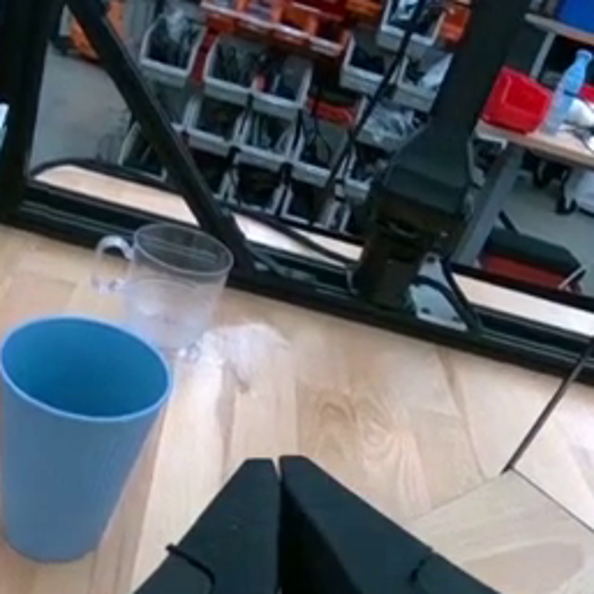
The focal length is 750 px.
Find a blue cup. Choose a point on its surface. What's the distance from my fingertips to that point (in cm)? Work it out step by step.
Where the fingertips would meet: pixel (272, 487), depth ~ 10.9 cm
Blue cup: pixel (77, 435), depth ~ 32.0 cm
Ahead = object depth - fingertip depth = 32.0 - 10.9 = 21.1 cm
Right of the fingertips ~ -6.3 cm
Down from the fingertips ~ 1.4 cm
Straight-line distance = sqrt(ahead**2 + right**2 + down**2) = sqrt(21.1**2 + (-6.3)**2 + 1.4**2) = 22.1 cm
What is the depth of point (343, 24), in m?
2.173
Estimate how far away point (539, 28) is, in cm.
382.2
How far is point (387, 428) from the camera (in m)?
0.561
